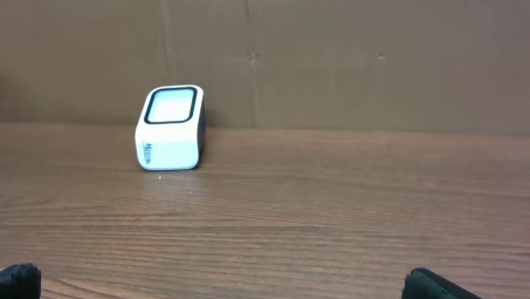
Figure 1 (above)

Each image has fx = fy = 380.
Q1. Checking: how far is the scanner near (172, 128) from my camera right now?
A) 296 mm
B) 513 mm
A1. B

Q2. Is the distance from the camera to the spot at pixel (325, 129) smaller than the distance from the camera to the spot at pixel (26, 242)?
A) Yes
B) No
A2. B

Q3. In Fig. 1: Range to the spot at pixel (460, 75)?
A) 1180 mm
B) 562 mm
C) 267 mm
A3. B

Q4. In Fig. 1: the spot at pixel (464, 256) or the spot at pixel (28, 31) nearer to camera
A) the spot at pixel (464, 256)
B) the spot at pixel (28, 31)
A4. A

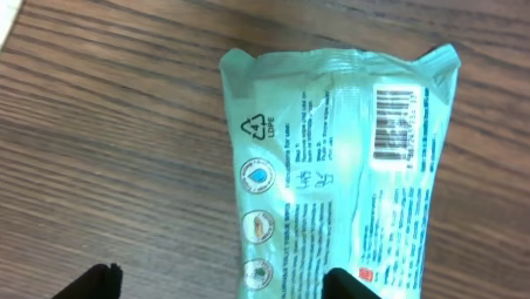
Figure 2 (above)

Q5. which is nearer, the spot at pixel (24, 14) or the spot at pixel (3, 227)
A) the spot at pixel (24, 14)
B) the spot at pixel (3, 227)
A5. A

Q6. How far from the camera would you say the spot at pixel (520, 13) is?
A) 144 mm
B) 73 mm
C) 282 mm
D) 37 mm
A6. A

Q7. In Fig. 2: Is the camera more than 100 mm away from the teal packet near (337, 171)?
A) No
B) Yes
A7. B

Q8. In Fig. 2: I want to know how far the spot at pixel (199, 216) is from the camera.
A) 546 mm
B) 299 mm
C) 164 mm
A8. C

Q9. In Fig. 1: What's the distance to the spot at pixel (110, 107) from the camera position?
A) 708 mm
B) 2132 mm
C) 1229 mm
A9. A

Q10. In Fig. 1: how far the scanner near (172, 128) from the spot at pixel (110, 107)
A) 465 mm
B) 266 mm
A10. B

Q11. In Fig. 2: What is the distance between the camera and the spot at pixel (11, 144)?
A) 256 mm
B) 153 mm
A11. B

